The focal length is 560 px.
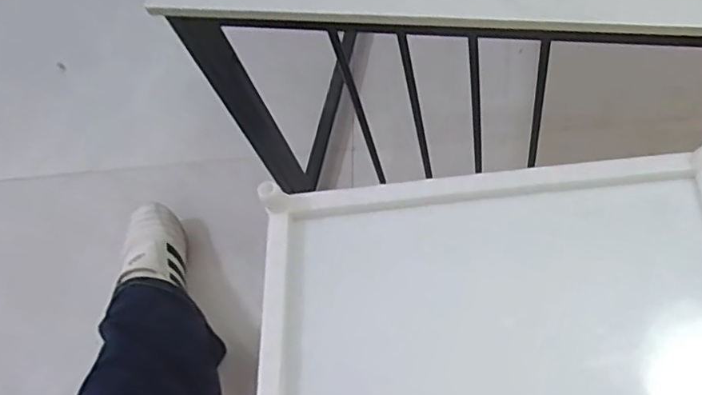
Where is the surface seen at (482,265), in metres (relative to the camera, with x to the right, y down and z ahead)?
(0.126, 0.065, 0.518)

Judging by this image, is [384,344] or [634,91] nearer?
[384,344]

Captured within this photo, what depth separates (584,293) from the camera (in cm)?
48.5

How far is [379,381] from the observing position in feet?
1.599

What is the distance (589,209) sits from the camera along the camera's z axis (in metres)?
0.509

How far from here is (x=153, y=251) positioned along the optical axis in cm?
86.4

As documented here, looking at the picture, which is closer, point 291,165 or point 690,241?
point 690,241

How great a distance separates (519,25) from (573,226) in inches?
7.56

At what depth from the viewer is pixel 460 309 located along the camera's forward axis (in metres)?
0.507

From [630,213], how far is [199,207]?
2.256 ft

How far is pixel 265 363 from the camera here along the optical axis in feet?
1.620

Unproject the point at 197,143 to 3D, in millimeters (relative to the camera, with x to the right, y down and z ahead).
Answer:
(-332, -115, 1378)

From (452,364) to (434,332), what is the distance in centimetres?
3.3

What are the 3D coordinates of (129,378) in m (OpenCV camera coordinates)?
(-0.237, 0.203, 0.664)

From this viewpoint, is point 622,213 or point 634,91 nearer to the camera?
point 622,213

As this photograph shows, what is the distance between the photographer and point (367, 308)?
51.3 centimetres

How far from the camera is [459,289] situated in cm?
51.4

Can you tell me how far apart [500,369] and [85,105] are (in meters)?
1.048

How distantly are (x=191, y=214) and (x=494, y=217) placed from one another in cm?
58.4

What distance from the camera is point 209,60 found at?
0.658m

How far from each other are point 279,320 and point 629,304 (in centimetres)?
31.7
